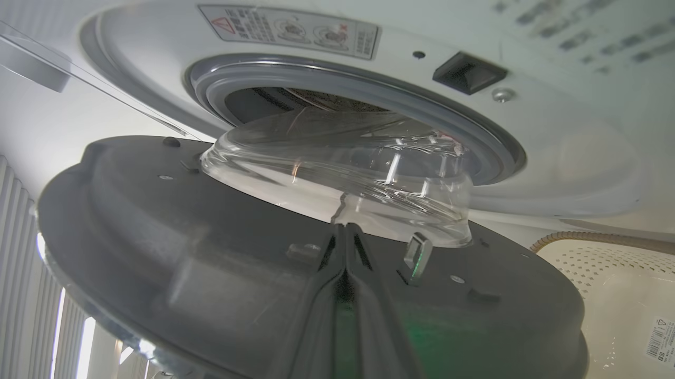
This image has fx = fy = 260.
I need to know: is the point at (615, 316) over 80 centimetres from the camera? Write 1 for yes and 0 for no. 0
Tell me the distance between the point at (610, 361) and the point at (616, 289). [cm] 10.9
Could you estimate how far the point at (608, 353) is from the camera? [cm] 35.2
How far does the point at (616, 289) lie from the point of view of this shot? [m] 0.348
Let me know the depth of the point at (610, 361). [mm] 347
